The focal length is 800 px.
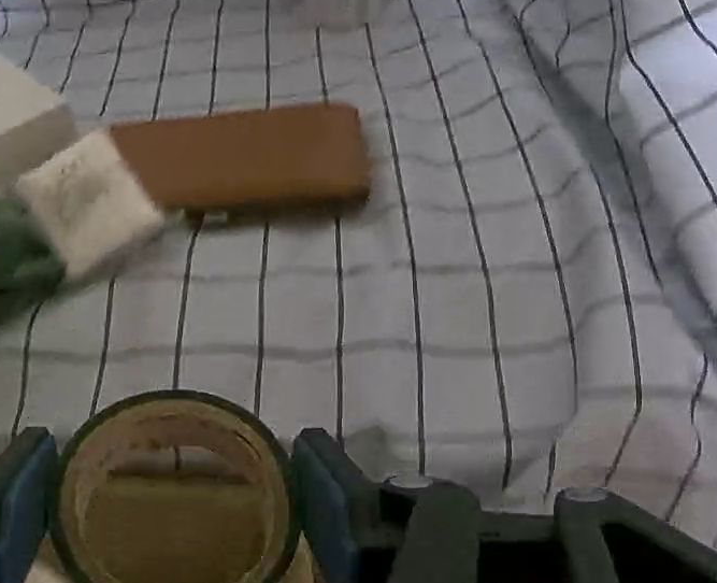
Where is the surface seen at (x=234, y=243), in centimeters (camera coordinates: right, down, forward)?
(-5.7, -2.2, 36.4)

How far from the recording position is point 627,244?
0.328 meters

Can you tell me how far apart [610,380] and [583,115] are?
17.7cm

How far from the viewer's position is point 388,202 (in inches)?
14.91

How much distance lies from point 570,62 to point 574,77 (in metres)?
0.012

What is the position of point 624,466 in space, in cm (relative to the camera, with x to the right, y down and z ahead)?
(10.7, 6.8, 29.9)

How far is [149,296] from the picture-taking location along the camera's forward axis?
13.38 inches

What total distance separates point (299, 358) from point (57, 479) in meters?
0.213

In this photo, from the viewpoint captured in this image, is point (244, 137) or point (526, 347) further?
point (244, 137)

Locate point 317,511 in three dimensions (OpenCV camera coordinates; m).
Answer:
(-0.005, 0.031, 0.111)

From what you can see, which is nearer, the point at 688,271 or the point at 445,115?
the point at 688,271

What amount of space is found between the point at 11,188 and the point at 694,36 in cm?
31.3

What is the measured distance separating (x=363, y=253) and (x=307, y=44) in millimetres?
204

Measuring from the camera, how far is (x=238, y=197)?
0.372m

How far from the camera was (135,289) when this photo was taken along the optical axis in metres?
0.342

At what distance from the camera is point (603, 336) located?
1.008 ft

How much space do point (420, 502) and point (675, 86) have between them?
0.913ft

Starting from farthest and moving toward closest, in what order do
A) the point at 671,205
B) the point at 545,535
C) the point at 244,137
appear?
the point at 244,137 > the point at 671,205 > the point at 545,535

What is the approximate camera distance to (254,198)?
372 mm

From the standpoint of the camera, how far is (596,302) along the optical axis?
32.0cm

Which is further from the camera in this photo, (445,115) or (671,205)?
(445,115)

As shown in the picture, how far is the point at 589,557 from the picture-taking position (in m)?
0.078

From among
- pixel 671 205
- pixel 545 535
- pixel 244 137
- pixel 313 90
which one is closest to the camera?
pixel 545 535
